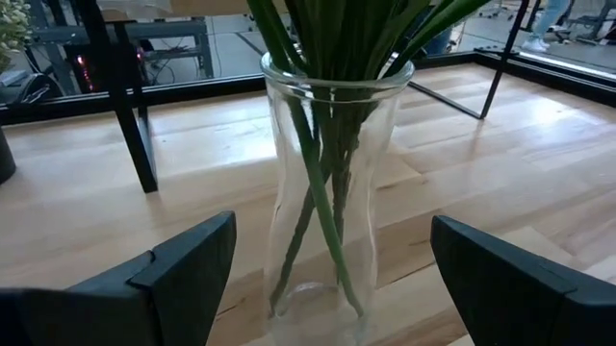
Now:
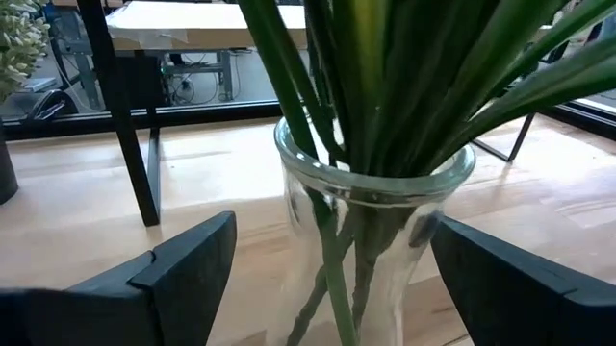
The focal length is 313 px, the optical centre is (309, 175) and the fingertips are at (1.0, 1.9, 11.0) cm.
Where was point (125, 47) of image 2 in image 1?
[114, 18]
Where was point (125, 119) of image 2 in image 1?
[120, 93]
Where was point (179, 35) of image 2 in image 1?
[163, 4]
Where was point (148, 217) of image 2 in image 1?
[147, 184]
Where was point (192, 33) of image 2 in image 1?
[175, 1]
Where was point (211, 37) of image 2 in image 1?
[195, 5]
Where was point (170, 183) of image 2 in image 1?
[163, 155]
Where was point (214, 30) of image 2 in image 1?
out of view
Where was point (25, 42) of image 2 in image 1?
[13, 20]
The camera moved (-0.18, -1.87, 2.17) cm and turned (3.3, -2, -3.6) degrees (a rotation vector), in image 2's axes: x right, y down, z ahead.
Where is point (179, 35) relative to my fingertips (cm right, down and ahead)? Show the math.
Match in image 1: (163, 4)
Lens distortion: small
Without the rotation = (163, 4) rotated by (-3.3, 2, 3.6) degrees = (190, 21)
Parallax in y = 21 - 35 = -14 px
Pixels from centre = 21 - 175 = -154 px
Depth = (focal length × move down - pixels from centre × move ahead) / parallax = (313 × (-1.87) - (-154) × 2.17) / (-14) = (-585.31 - (-334.18)) / (-14) = -251.13 / (-14) = 17.9 cm
Right of the camera = (x - centre x) × depth / focal length = (179 - 309) × 17.9 / 313 = -7.4 cm
Down from the camera = (y - centre y) × depth / focal length = (35 - 175) × 17.9 / 313 = -8.0 cm
Offset = (right, down, depth) - fingertips = (-7.4, -8.0, 17.9) - (1.0, 1.9, 11.0) = (-8.4, -9.9, 6.9) cm
Between the fingers? no
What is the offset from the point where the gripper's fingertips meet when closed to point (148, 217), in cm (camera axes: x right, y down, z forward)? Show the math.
Match in image 1: (147, 184)
Lens distortion: small
Without the rotation = (147, 184) rotated by (-3.3, 2, 3.6) degrees = (159, 192)
Parallax in y = 192 - 217 = -25 px
Pixels from centre = 192 - 175 = 17 px
Depth = (focal length × move down - pixels from centre × move ahead) / parallax = (313 × (-1.87) - 17 × 2.17) / (-25) = (-585.31 - 36.89) / (-25) = -622.2 / (-25) = 24.9 cm
Right of the camera = (x - centre x) × depth / focal length = (148 - 309) × 24.9 / 313 = -12.8 cm
Down from the camera = (y - centre y) × depth / focal length = (217 - 175) × 24.9 / 313 = 3.3 cm
Offset = (right, down, depth) - fingertips = (-12.8, 3.3, 24.9) - (1.0, 1.9, 11.0) = (-13.8, 1.4, 13.9) cm
Between the fingers? no
